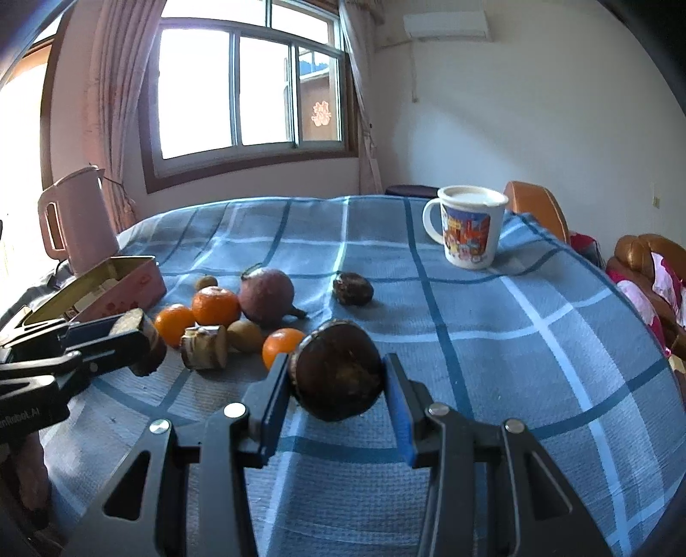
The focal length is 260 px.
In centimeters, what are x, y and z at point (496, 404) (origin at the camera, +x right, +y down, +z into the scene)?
(10.9, 7.5, 14.1)

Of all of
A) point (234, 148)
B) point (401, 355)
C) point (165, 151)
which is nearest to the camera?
point (401, 355)

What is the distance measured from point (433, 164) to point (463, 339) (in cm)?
245.7

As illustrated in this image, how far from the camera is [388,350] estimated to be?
0.198 m

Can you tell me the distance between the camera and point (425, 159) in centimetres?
216.5

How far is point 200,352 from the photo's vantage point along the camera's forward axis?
0.166 metres

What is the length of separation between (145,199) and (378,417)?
1370mm

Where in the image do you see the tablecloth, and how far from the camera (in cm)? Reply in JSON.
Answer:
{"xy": [492, 342], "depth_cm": 19.2}

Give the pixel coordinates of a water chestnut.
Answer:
(337,370)

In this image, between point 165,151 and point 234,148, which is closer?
point 165,151

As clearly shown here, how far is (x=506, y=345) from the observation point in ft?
0.614

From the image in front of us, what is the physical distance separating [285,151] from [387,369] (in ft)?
6.170

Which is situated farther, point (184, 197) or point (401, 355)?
point (184, 197)

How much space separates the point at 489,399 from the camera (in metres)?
0.145

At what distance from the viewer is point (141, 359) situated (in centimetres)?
11.5

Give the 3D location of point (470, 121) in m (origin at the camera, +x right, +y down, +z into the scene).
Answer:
(1.189, -1.515, 1.712)

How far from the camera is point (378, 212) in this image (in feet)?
1.346

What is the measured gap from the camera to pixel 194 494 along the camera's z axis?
96 mm

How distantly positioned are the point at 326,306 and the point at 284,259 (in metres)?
0.141
